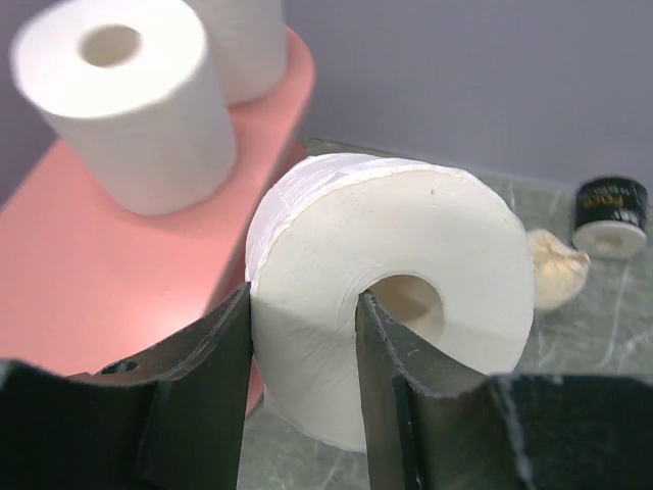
An arrow drawn on the photo from the black-wrapped roll at <610, 203> to the white roll at <118, 74> points which way horizontally, right or left? Format: JSON

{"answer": "left"}

Would a student be correct in claiming the camera is closer to the black-wrapped roll at <610, 203> than to the white roll at <118, 74>? Format: JSON

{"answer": "no"}

If the image were rotated a full 360 degrees, which side would the white roll at <118, 74> be on, left or right? Format: JSON

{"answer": "left"}

In normalised coordinates running from -1 at the right edge to +1 at the left edge, is the black-wrapped roll at <610, 203>'s horizontal coordinate positive or negative? Format: JSON

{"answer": "negative"}

If a radar at the camera scanned the scene, which of the white roll at <118, 74> or the black-wrapped roll at <610, 203> would give the shorter echo delay? Format: JSON

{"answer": "the white roll"}

